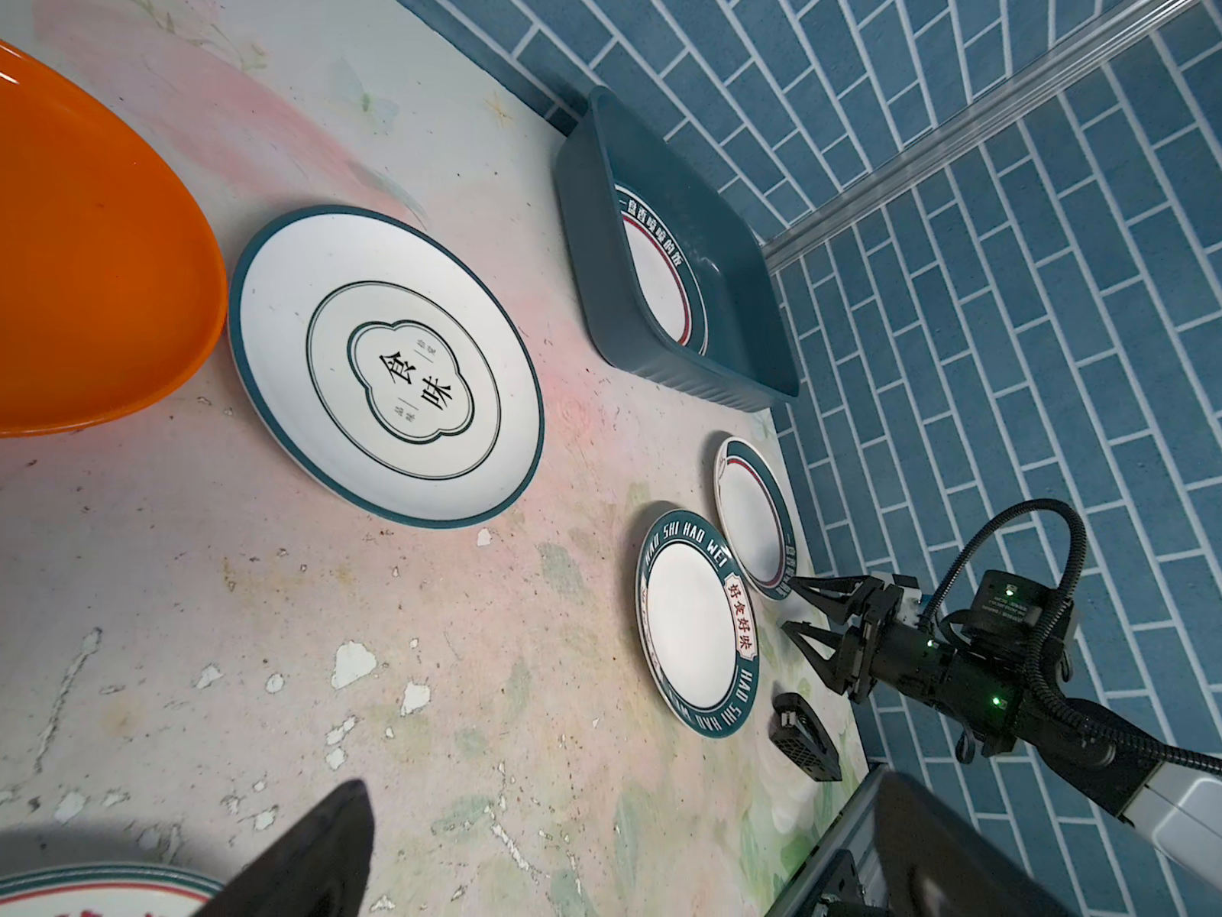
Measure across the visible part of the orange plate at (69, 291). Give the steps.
True size ≈ 13.7 cm
Opposite edges: (67, 80), (67, 429)
Size in pixels = 429 - 80 = 349 px
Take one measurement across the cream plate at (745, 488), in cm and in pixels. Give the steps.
True size ≈ 17.9 cm
Opposite edges: (724, 442), (786, 594)
Size in pixels = √((786 - 724)² + (594 - 442)²) = 164 px
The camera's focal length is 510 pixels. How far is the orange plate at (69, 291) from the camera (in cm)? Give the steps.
Depth = focal length · true size / size in pixels = 510 · 13.7 / 349 = 20.0 cm
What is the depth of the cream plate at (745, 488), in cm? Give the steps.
Depth = focal length · true size / size in pixels = 510 · 17.9 / 164 = 55.7 cm
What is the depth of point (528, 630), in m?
0.32
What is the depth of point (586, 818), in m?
0.32
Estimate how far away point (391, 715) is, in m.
0.25
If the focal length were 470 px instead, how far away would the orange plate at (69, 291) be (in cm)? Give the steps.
Depth = focal length · true size / size in pixels = 470 · 13.7 / 349 = 18.4 cm
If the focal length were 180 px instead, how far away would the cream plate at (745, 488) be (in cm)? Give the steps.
Depth = focal length · true size / size in pixels = 180 · 17.9 / 164 = 19.6 cm
